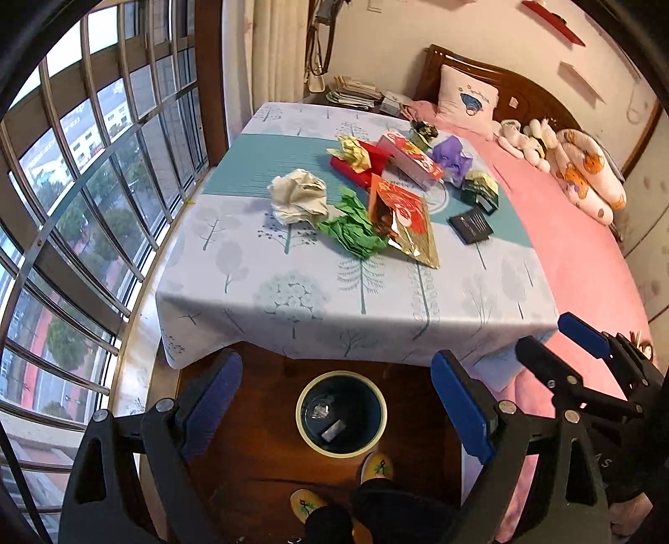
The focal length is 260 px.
> depth of pixel <327, 242>
Estimated at 13.8 inches.
> depth of pixel <288, 490>
Estimated at 25.6 inches.
> depth of pixel <189, 204>
Estimated at 32.2 inches.
> depth of pixel <429, 142>
Estimated at 22.5 inches.
